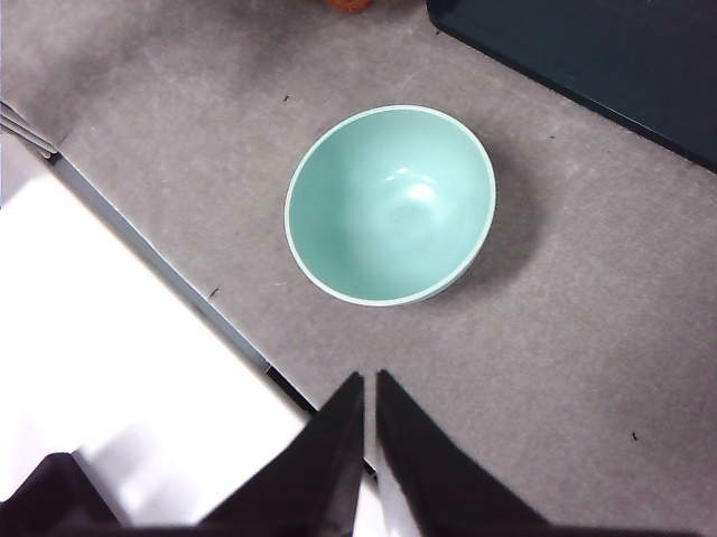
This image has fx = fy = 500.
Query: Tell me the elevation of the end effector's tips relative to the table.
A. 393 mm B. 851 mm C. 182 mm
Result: C
